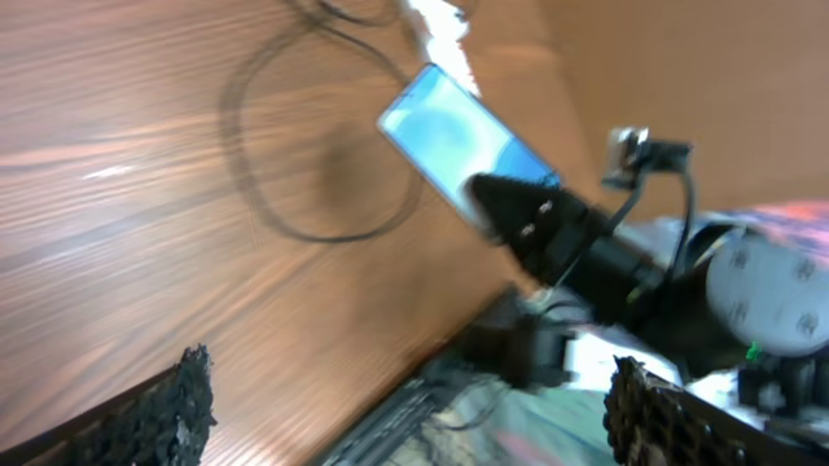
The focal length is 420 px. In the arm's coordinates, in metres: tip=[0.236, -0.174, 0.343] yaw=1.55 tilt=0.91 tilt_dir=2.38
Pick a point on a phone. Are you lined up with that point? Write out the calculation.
Phone: at (447, 133)
Where the gripper would land, going straight down: (142, 322)
Gap right in the picture ≈ 0.177 m
Gap up in the picture ≈ 0.162 m
Picture right, in the arm's axes = (cos(yaw), sin(yaw)) = (cos(1.55), sin(1.55)) = (0.021, 1.000)
Picture up, in the arm's axes = (-sin(yaw), cos(yaw)) = (-1.000, 0.021)
Move = gap right × picture right + gap up × picture up = 0.177 × (0.021, 1.000) + 0.162 × (-1.000, 0.021) = (-0.158, 0.180) m
Goal = tip + move = (0.236, -0.174) + (-0.158, 0.180) = (0.078, 0.006) m
Length of the move = √((-0.158)² + 0.180²) = 0.240 m
Lined up (within 0.02 m)? 0.240 ≥ 0.02, so no
